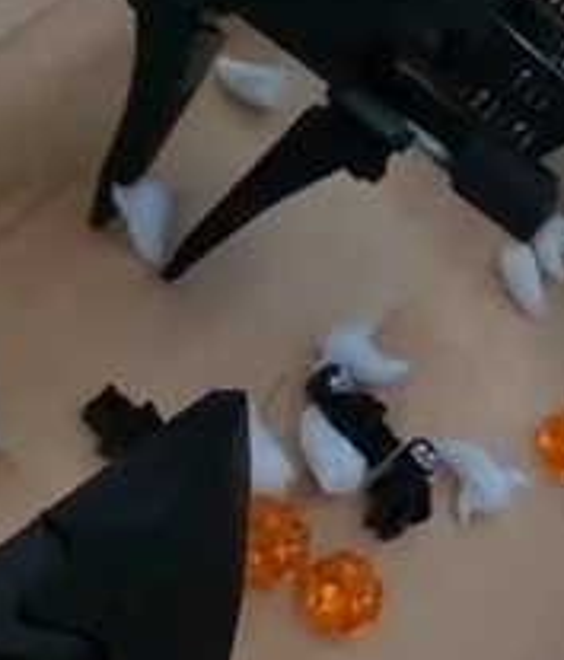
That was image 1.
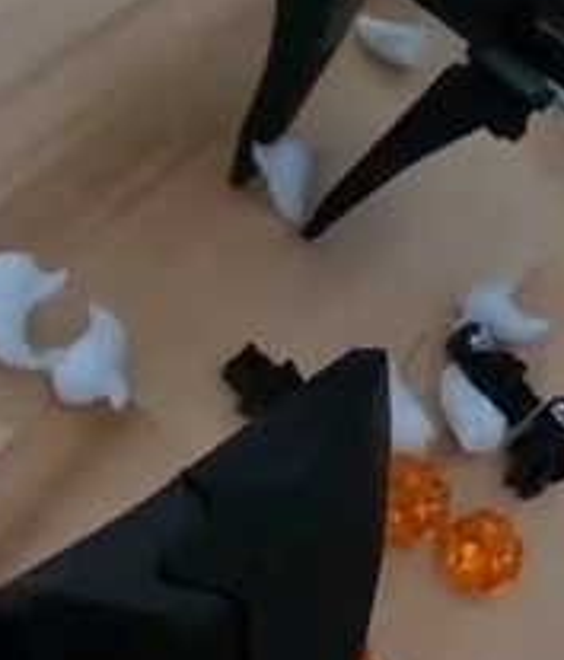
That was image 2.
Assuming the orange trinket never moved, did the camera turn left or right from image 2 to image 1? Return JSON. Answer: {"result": "right"}
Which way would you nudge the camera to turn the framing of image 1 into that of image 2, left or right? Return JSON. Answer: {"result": "left"}
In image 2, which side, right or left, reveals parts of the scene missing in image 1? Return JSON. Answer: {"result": "left"}
